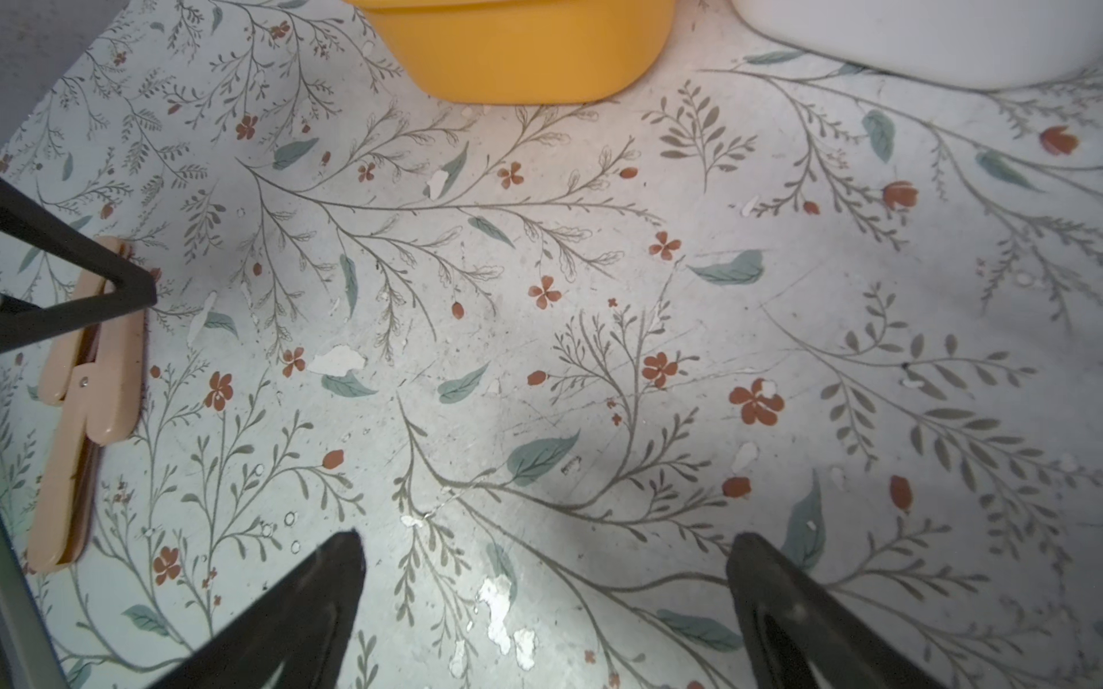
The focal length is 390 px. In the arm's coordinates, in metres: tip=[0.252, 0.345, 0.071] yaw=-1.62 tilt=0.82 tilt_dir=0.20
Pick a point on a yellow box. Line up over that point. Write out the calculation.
Yellow box: at (480, 51)
Where the gripper would land: (585, 529)
Gap right in the image ≈ -0.033 m
Gap up in the image ≈ 0.181 m
Image right, in the arm's axes = (cos(yaw), sin(yaw)) = (cos(-1.62), sin(-1.62)) = (-0.049, -0.999)
Image up, in the arm's axes = (-sin(yaw), cos(yaw)) = (0.999, -0.049)
Move = gap right × image right + gap up × image up = -0.033 × (-0.049, -0.999) + 0.181 × (0.999, -0.049) = (0.182, 0.024) m
New position = tip + move = (0.252, 0.345) + (0.182, 0.024) = (0.434, 0.369) m
Length of the move = √(0.182² + 0.024²) = 0.184 m
Lined up before moving (within 0.02 m)? 0.184 ≥ 0.02, so no
